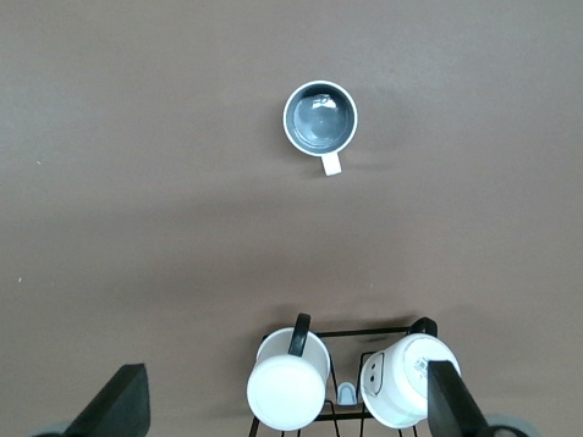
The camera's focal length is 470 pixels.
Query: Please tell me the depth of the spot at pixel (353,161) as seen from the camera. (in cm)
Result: 61.9
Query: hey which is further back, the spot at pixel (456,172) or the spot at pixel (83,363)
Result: spot at pixel (83,363)
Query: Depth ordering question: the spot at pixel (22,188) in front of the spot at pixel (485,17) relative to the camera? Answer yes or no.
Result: No
